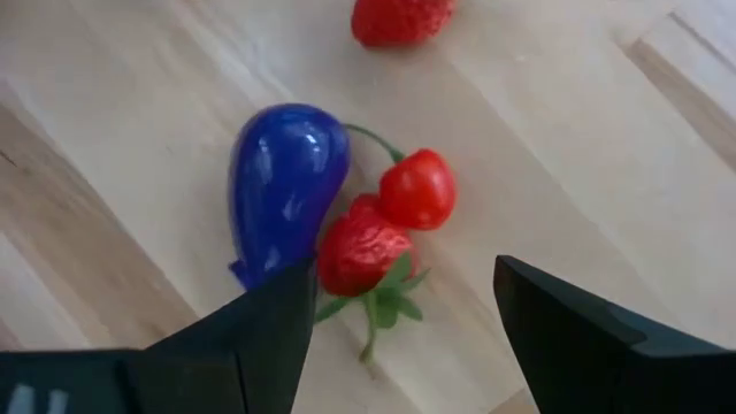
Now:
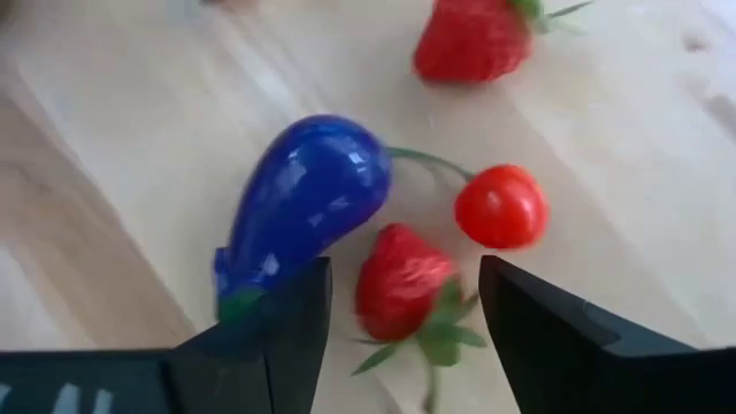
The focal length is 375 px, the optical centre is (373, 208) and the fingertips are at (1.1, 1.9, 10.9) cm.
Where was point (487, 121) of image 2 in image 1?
[425, 82]
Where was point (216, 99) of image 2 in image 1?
[179, 81]
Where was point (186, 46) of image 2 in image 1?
[145, 31]
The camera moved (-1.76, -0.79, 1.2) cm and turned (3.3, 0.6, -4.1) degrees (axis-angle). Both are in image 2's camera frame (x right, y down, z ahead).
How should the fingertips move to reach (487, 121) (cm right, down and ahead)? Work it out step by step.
Match in image 1: (425, 82)
Lens distortion: small
Without the rotation = (425, 82) rotated by (-3.3, -0.6, 4.1) degrees = (428, 110)
Disparity in x = 428 - 487 = -59 px
Pixels from centre = 428 - 373 = 55 px
Depth = (focal length × move right - pixels from centre × move ahead) / disparity = (375 × (-1.76) - 55 × 1.2) / (-59) = (-660 - 66) / (-59) = -726 / (-59) = 12.3 cm
Right of the camera = (x - centre x) × depth / focal length = (487 - 373) × 12.3 / 375 = 3.7 cm
Down from the camera = (y - centre y) × depth / focal length = (121 - 208) × 12.3 / 375 = -2.9 cm
From the fingertips = (right, down, depth) - fingertips = (3.7, -2.9, 12.3) - (1.1, 1.9, 10.9) = (2.6, -4.8, 1.4) cm
Is that point where the fingertips would close? no
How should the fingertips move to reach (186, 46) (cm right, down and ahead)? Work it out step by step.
Match in image 1: (145, 31)
Lens distortion: small
Without the rotation = (145, 31) rotated by (-3.3, -0.6, 4.1) degrees = (158, 40)
Disparity in x = 158 - 186 = -28 px
Pixels from centre = 158 - 373 = -215 px
Depth = (focal length × move right - pixels from centre × move ahead) / disparity = (375 × (-1.76) - (-215) × 1.2) / (-28) = (-660 - (-258)) / (-28) = -402 / (-28) = 14.4 cm
Right of the camera = (x - centre x) × depth / focal length = (186 - 373) × 14.4 / 375 = -7.2 cm
Down from the camera = (y - centre y) × depth / focal length = (46 - 208) × 14.4 / 375 = -6.2 cm
From the fingertips = (right, down, depth) - fingertips = (-7.2, -6.2, 14.4) - (1.1, 1.9, 10.9) = (-8.3, -8.1, 3.5) cm
Is that point where the fingertips would close? no
